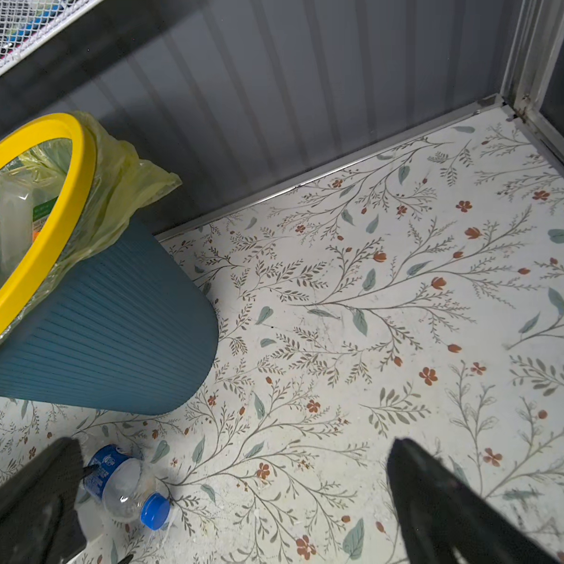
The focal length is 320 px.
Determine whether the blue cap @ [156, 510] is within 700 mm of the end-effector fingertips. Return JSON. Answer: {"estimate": true}
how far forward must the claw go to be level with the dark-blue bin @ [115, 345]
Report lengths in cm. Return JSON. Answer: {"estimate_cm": 18.1}
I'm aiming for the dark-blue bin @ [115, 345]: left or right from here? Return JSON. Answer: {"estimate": "left"}
